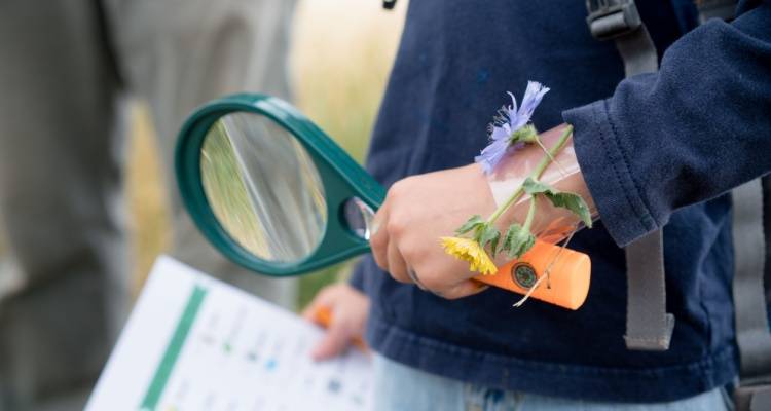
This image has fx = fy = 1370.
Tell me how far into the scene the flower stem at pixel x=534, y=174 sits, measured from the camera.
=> The picture puts the flower stem at pixel x=534, y=174 at a depth of 55.7 cm.
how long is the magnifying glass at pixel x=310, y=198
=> The physical length of the magnifying glass at pixel x=310, y=198 comes to roughly 21.9 cm.
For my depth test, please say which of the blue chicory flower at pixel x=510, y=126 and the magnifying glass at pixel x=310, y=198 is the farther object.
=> Of the blue chicory flower at pixel x=510, y=126 and the magnifying glass at pixel x=310, y=198, the camera is farther from the magnifying glass.
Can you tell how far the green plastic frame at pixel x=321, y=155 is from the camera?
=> Looking through the camera, the green plastic frame at pixel x=321, y=155 is about 64.7 cm away.
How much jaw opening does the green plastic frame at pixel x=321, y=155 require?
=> A gripper closing on the green plastic frame at pixel x=321, y=155 needs an opening of about 10.7 cm.
